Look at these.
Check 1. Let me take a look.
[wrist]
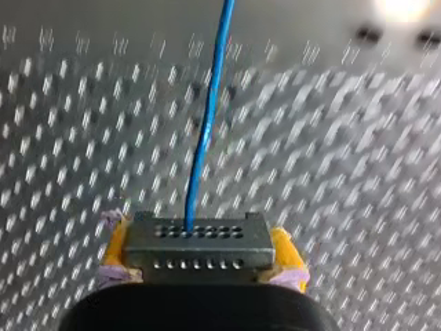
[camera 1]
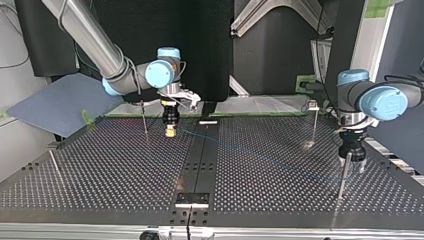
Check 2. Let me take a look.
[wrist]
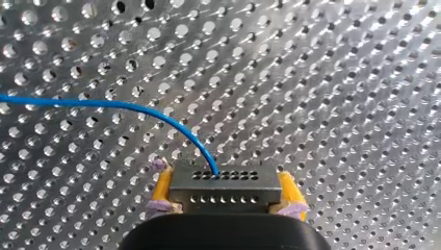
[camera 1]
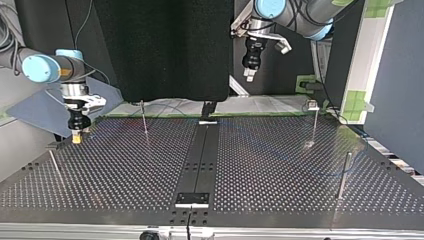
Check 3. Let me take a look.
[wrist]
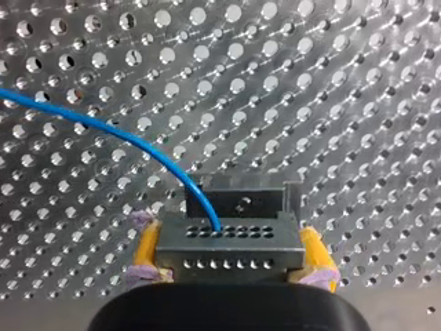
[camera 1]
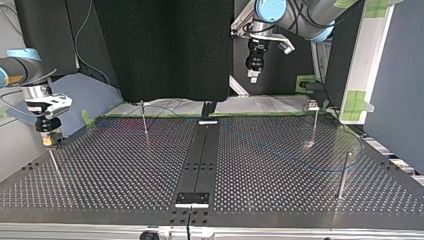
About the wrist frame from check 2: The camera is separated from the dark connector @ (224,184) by 14 centimeters.
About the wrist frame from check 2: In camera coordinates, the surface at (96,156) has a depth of 26 centimeters.
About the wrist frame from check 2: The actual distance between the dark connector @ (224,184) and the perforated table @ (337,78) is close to 16 centimeters.
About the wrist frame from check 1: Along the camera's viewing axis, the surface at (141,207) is 26 centimeters out.
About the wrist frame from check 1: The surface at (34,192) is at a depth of 26 centimeters.
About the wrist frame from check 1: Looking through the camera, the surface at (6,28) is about 21 centimeters away.
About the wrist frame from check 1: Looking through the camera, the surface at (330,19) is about 21 centimeters away.
